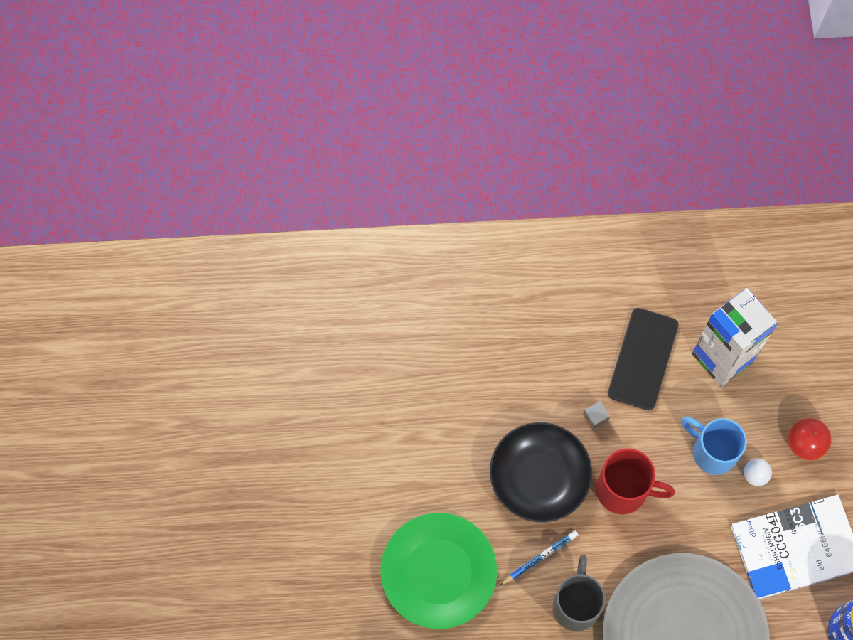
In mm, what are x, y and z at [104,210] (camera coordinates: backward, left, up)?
(-3388, 699, 237)

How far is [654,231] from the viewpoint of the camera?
2594mm

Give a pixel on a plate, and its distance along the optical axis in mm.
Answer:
(438, 570), 2405 mm

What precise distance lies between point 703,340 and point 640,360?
0.120 meters

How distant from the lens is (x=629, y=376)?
250.2cm

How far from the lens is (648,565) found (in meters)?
2.390

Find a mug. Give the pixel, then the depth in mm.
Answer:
(628, 481), 2450 mm

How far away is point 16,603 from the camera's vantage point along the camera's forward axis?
2.394m

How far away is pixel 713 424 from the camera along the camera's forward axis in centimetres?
241.9

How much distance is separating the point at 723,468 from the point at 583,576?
289 mm

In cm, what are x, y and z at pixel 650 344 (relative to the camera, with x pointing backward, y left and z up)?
(-252.0, -36.2, -4.0)

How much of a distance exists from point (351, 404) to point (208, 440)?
0.233 meters

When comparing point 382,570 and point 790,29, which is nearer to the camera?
point 382,570

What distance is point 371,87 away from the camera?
11.432ft

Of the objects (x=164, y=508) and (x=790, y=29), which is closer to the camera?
(x=164, y=508)

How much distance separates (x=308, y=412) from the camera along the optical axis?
2493mm

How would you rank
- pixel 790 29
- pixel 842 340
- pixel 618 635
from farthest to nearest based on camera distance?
pixel 790 29 > pixel 842 340 > pixel 618 635

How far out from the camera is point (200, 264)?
2.578 metres

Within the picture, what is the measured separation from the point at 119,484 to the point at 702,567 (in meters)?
0.916
